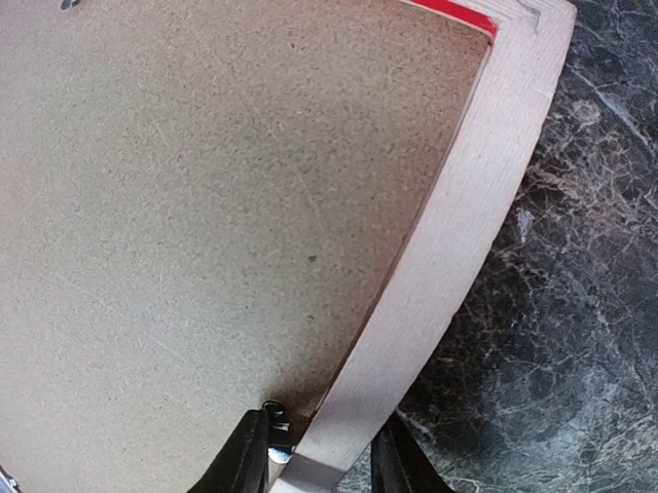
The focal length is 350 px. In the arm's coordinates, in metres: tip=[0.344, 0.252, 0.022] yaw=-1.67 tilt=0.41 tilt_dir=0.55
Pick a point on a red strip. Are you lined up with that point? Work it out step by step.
Red strip: pixel (465, 15)
Where the gripper would land: (320, 425)
Gap right in the picture ≈ 0.038 m
Gap up in the picture ≈ 0.111 m
Picture right, in the arm's axes = (cos(yaw), sin(yaw)) = (cos(-1.67), sin(-1.67)) = (-0.099, -0.995)
Picture up, in the arm's axes = (-sin(yaw), cos(yaw)) = (0.995, -0.099)
Move = gap right * picture right + gap up * picture up = 0.038 * (-0.099, -0.995) + 0.111 * (0.995, -0.099) = (0.107, -0.049) m
New position = tip + move = (0.344, 0.252) + (0.107, -0.049) = (0.451, 0.203) m
Distance to move = sqrt(0.107^2 + (-0.049)^2) = 0.118 m
Lined up (within 0.02 m)? 0.118 >= 0.02, so no
